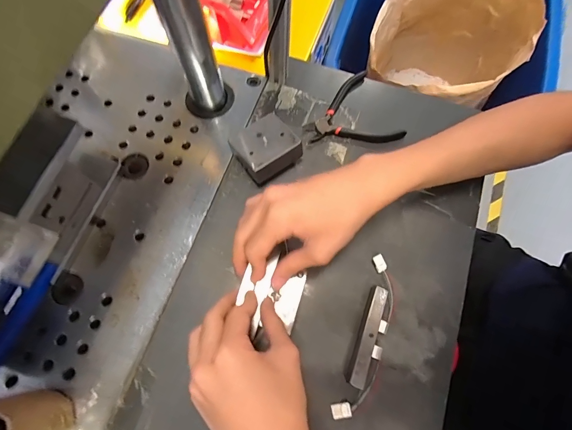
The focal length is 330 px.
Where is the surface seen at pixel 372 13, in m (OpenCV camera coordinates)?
(0.250, -0.584, 0.964)

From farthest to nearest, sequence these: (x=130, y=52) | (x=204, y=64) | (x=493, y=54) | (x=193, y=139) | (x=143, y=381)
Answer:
(x=493, y=54) → (x=130, y=52) → (x=193, y=139) → (x=204, y=64) → (x=143, y=381)

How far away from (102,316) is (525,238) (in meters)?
0.68

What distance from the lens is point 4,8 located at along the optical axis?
464 mm

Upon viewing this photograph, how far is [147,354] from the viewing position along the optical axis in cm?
33.3

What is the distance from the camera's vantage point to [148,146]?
0.41 metres

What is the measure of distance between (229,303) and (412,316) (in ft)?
0.63

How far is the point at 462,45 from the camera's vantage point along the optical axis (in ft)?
3.11

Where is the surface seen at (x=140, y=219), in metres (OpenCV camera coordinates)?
(-0.166, 0.005, 0.381)

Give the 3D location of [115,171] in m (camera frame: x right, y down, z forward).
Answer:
(-0.202, -0.052, 0.394)

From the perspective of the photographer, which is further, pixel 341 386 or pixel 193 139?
pixel 193 139

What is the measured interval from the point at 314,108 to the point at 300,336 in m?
0.28

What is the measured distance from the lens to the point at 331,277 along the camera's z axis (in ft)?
1.19

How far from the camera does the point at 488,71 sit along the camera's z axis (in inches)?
34.74

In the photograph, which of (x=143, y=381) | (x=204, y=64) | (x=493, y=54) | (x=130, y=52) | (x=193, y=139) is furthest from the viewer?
(x=493, y=54)

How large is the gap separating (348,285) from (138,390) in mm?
233

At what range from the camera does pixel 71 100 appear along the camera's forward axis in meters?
0.44

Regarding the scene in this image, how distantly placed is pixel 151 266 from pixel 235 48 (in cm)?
36.7

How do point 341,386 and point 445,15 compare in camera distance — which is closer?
point 341,386

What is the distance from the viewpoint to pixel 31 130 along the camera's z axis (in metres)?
0.30

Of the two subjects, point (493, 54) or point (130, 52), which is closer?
point (130, 52)

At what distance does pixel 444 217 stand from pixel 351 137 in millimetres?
146

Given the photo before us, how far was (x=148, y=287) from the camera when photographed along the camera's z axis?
35.6 centimetres
